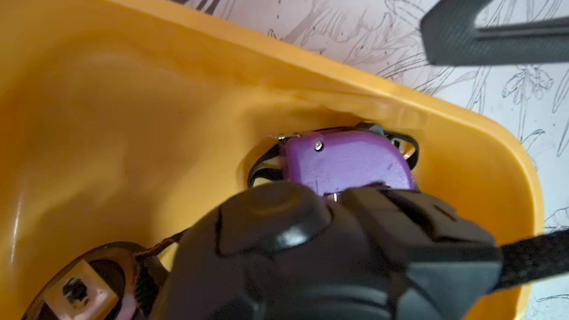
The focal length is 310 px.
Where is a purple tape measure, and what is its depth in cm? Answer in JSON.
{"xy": [337, 159], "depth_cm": 14.4}
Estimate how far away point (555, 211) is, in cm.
21.6
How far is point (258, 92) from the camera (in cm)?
15.6
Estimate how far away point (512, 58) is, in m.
0.085
